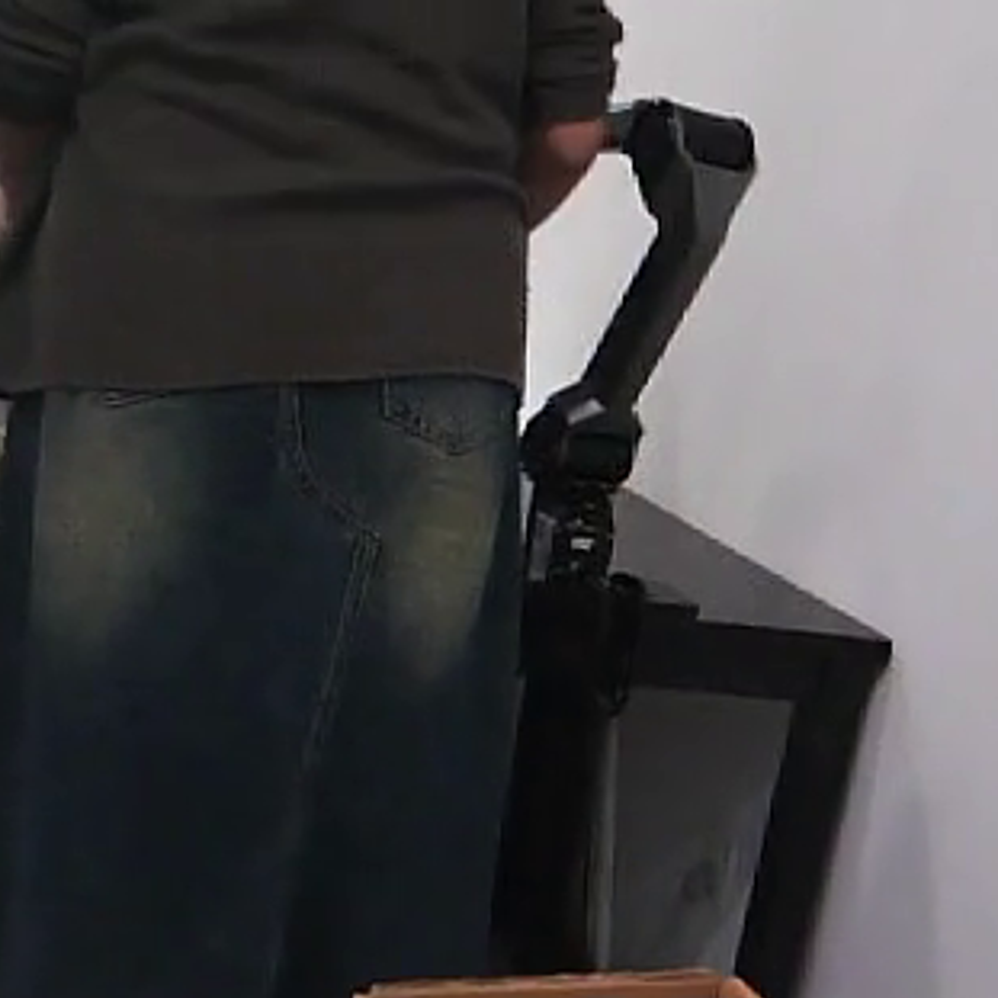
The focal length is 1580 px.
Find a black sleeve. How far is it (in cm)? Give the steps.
Pixel: (572, 72)
Endpoints: (527, 64), (614, 64)
Apparent size = 614 - 527 = 87 px
Physical size ~ 6.4 cm
Depth = focal length * physical size / apparent size = 1580 * 6.4 / 87 = 116.2 cm
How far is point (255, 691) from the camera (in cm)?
103.2
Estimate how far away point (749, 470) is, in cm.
182.9
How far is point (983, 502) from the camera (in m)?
1.41
